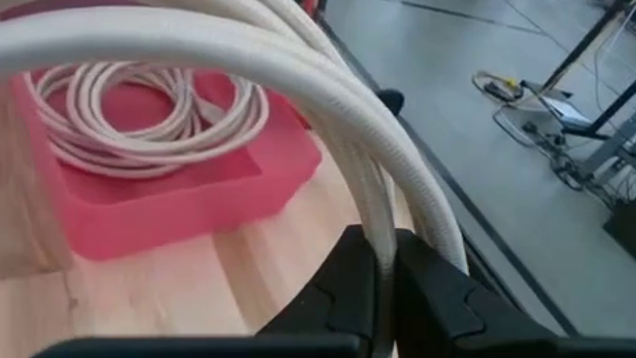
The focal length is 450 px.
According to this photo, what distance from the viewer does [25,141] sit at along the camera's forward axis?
0.337 m

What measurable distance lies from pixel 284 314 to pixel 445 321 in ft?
0.075

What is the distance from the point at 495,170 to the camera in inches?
96.69

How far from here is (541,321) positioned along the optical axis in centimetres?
174.2

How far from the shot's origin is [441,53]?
11.138 ft

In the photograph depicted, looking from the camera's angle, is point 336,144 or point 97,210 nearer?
point 336,144

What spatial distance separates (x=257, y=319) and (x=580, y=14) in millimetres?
6090

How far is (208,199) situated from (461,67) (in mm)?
3362

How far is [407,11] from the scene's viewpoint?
377.1cm

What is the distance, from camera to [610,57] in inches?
139.63

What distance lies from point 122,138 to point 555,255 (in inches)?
87.23

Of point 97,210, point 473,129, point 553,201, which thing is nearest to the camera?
point 97,210

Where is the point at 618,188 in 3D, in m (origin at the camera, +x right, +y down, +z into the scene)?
(1.853, 0.060, 2.678)

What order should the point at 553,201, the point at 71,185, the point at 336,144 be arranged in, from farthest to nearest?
the point at 553,201 → the point at 71,185 → the point at 336,144

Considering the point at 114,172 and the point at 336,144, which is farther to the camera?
the point at 114,172

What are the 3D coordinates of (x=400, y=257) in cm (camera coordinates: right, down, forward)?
(1.6, 1.5, 8.6)

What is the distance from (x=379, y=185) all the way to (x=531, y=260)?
2.167 metres

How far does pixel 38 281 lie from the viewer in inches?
10.71

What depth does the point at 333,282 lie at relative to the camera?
0.246ft

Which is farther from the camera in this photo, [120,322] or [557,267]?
[557,267]

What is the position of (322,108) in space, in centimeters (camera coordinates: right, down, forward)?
(0.1, -1.2, 7.5)

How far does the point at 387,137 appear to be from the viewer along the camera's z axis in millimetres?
78

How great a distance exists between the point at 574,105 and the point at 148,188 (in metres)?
3.720
